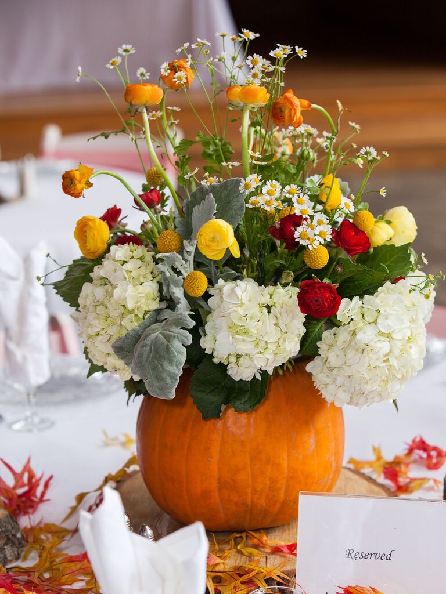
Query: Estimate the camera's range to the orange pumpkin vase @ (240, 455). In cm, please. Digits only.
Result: 135
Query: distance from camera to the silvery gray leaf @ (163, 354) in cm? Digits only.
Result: 125
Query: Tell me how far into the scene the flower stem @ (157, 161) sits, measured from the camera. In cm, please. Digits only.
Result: 132
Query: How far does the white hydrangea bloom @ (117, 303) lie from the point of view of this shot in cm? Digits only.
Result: 129
